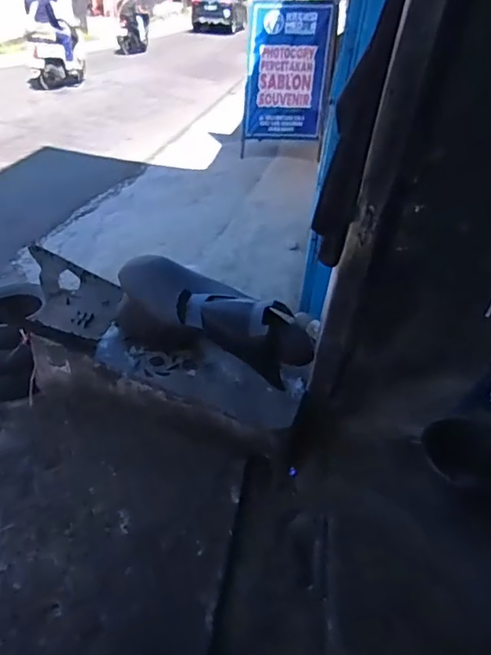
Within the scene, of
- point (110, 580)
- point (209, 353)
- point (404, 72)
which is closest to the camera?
point (404, 72)

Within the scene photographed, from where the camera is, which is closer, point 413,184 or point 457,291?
point 413,184

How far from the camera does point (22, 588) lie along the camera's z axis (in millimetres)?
1455

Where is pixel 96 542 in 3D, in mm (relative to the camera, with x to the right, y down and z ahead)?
(-486, 696, 1572)

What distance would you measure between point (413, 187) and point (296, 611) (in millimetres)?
1216

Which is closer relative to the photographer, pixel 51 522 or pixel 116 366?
pixel 51 522

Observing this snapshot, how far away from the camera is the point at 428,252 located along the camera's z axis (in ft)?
4.886

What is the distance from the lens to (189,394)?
182.1 cm

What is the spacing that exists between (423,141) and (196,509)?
50.01 inches

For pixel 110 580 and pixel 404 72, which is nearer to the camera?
pixel 404 72

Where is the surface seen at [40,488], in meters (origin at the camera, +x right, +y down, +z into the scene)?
(-0.729, 0.569, 1.712)

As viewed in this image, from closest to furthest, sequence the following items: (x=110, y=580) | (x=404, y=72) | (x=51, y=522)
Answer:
(x=404, y=72) → (x=110, y=580) → (x=51, y=522)

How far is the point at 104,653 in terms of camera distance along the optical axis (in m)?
1.323

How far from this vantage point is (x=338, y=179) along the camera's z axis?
146.1 centimetres

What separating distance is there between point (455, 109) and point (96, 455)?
5.044 feet

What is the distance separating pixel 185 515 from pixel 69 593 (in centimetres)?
41.5

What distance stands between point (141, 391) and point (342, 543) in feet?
2.873

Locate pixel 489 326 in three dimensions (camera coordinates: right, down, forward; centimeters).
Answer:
(74.1, 0.1, 160.0)

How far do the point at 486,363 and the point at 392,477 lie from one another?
54.9cm

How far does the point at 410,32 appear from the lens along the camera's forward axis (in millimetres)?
1233

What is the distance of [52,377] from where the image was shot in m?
1.983

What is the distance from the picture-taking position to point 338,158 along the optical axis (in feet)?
4.716

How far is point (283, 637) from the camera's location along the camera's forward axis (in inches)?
53.73
